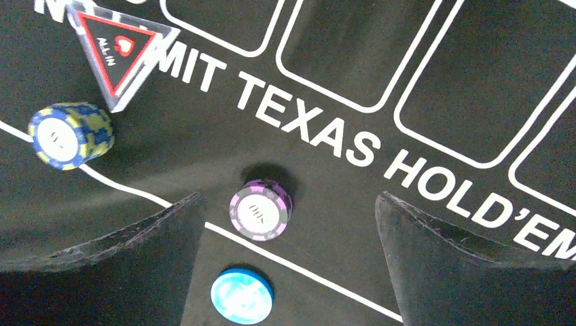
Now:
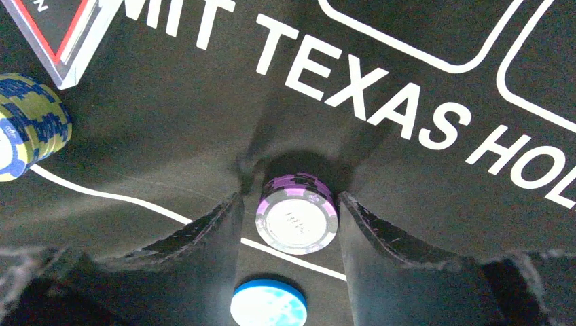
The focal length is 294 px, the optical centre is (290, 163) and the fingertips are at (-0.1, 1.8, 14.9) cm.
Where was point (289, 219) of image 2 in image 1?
[253, 210]
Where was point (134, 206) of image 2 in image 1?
[147, 200]
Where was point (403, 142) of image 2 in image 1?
[335, 159]
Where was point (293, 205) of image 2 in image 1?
[256, 199]
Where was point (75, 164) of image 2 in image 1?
[112, 165]
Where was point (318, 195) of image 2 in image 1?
[273, 193]
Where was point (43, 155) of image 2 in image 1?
[94, 154]
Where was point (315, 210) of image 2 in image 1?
[271, 204]
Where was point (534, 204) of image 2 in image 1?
[441, 212]
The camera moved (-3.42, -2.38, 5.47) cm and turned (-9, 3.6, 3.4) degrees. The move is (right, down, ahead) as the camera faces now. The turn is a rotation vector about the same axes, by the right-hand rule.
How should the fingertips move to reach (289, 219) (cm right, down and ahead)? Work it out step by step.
Match in image 1: (253, 210)
Lens distortion: small
Corrected for the turn = (253, 210) rotated by (9, -3.6, -3.4) degrees = (236, 166)
Disparity in x = 236 - 289 = -53 px
Pixels from centre = 236 - 290 = -54 px
Depth = (focal length * move right - pixels from centre * move ahead) / disparity = (294 * (-3.42) - (-54) * 5.47) / (-53) = (-1005.48 - (-295.38)) / (-53) = -710.1 / (-53) = 13.4 cm
Right of the camera = (x - centre x) * depth / focal length = (289 - 290) * 13.4 / 294 = 0.0 cm
Down from the camera = (y - centre y) * depth / focal length = (219 - 163) * 13.4 / 294 = 2.6 cm
From the fingertips = (right, down, depth) - fingertips = (0.0, 2.6, 13.4) - (-0.1, 1.8, 14.9) = (0.1, 0.8, -1.5) cm
Would the fingertips close on that exact spot? yes
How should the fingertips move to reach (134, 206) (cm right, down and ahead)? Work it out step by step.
Match in image 1: (147, 200)
Lens distortion: small
Corrected for the turn = (147, 200) rotated by (9, -3.6, -3.4) degrees = (126, 163)
Disparity in y = 163 - 206 = -43 px
Pixels from centre = 163 - 163 = 0 px
Depth = (focal length * move down - pixels from centre * move ahead) / disparity = (294 * (-2.38) - 0 * 5.47) / (-43) = (-699.72 - 0) / (-43) = -699.72 / (-43) = 16.3 cm
Right of the camera = (x - centre x) * depth / focal length = (134 - 290) * 16.3 / 294 = -8.6 cm
Down from the camera = (y - centre y) * depth / focal length = (206 - 163) * 16.3 / 294 = 2.4 cm
From the fingertips = (right, down, depth) - fingertips = (-8.6, 2.4, 16.3) - (-0.1, 1.8, 14.9) = (-8.5, 0.6, 1.4) cm
Would the fingertips close on that exact spot? no
